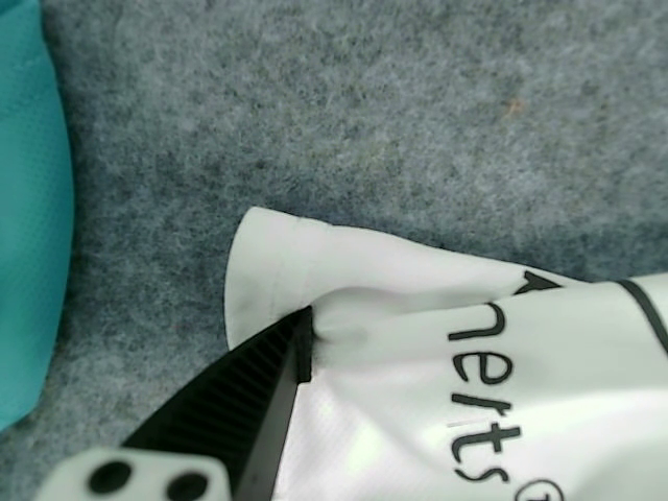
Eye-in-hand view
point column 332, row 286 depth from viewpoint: 4.7 inches.
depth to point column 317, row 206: 4.5 inches.
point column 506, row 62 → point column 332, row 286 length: 2.6 inches.
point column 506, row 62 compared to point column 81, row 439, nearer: Point column 506, row 62.
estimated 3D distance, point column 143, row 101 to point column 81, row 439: 3.7 inches.
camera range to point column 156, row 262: 4.7 inches.
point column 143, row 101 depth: 4.4 inches.
